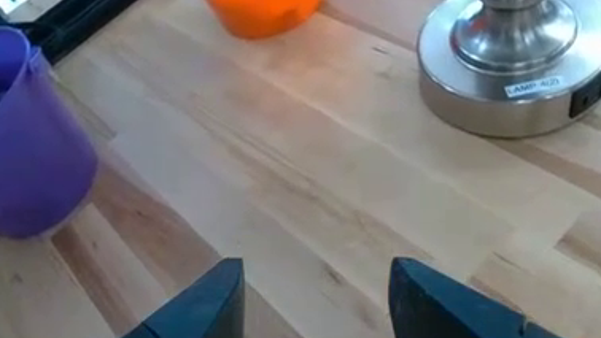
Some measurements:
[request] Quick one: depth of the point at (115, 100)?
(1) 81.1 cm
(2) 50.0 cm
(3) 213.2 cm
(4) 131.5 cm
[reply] (2)
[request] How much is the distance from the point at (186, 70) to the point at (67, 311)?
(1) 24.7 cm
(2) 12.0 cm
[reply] (1)
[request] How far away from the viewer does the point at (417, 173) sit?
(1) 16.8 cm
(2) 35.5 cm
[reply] (2)
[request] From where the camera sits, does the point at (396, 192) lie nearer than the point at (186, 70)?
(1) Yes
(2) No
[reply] (1)
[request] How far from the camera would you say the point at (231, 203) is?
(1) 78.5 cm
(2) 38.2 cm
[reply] (2)
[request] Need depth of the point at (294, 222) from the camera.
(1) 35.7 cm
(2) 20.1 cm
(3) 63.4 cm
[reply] (1)
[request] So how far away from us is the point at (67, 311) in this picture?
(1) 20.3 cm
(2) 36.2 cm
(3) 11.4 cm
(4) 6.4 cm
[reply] (2)
